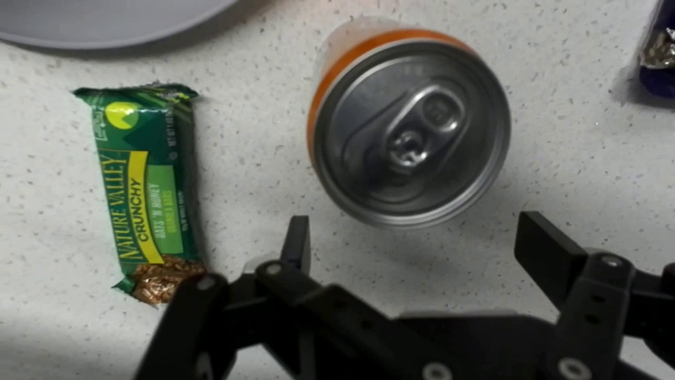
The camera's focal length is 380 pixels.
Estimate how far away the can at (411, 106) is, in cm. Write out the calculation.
Physical size: about 5.7 cm
Edge pixels: (390, 227), (426, 29)
Apparent size = sqrt((426 - 390)^2 + (227 - 29)^2) = 201 px
Depth = focal length * physical size / apparent size = 380 * 5.7 / 201 = 10.8 cm
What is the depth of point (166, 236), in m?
0.21
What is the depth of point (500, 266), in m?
0.26
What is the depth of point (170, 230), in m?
0.20
